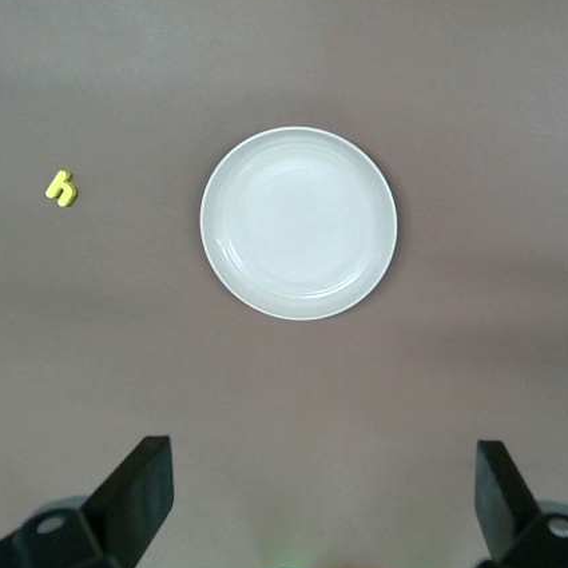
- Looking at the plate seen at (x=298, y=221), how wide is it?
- Roughly 19.9 centimeters.
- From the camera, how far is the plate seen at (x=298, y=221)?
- About 54.2 centimeters.
